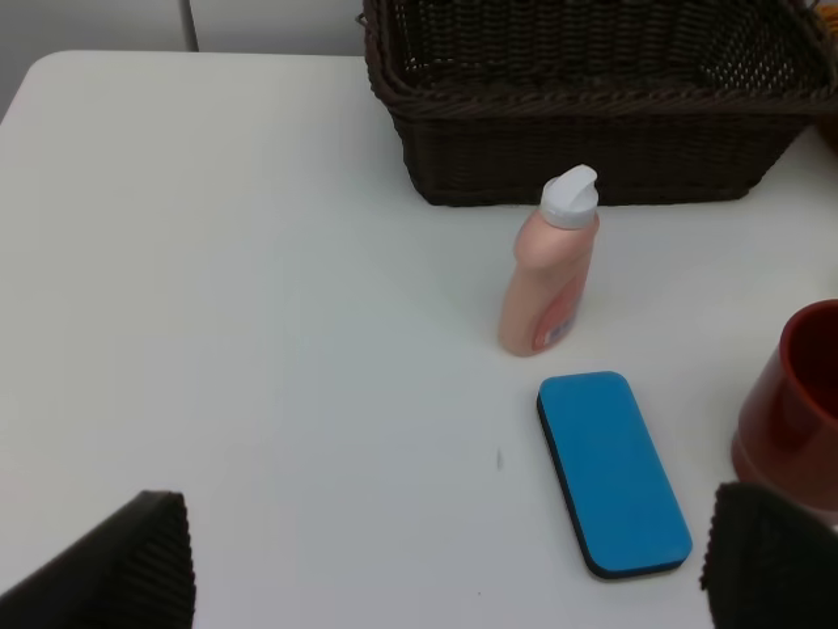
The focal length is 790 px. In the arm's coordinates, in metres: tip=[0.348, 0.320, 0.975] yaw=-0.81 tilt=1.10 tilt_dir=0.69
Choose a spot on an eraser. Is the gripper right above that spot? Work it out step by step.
Eraser: at (614, 473)
Where the gripper would land: below the image
Offset right in the image ≈ 0.132 m
Offset up in the image ≈ 0.148 m
Image right, in the arm's axes = (cos(yaw), sin(yaw)) = (cos(-0.81), sin(-0.81)) = (0.689, -0.724)
Image up, in the arm's axes = (-sin(yaw), cos(yaw)) = (0.724, 0.689)
Move = offset right * image right + offset up * image up = 0.132 * (0.689, -0.724) + 0.148 * (0.724, 0.689) = (0.198, 0.006) m
Goal = tip + move = (0.348, 0.320) + (0.198, 0.006) = (0.546, 0.326) m
Length of the move = sqrt(0.198^2 + 0.006^2) = 0.198 m
Lined up (within 0.02 m)? 0.198 >= 0.02, so no
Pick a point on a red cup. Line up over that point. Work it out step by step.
Red cup: at (799, 395)
Where the gripper would land: below the image
Offset right in the image ≈ 0.191 m
Offset up in the image ≈ 0.148 m
Image right, in the arm's axes = (cos(yaw), sin(yaw)) = (cos(-0.81), sin(-0.81)) = (0.689, -0.724)
Image up, in the arm's axes = (-sin(yaw), cos(yaw)) = (0.724, 0.689)
Move = offset right * image right + offset up * image up = 0.191 * (0.689, -0.724) + 0.148 * (0.724, 0.689) = (0.239, -0.036) m
Goal = tip + move = (0.348, 0.320) + (0.239, -0.036) = (0.587, 0.284) m
Length of the move = sqrt(0.239^2 + (-0.036)^2) = 0.242 m
Lined up already (within 0.02 m)? 0.242 >= 0.02, so no
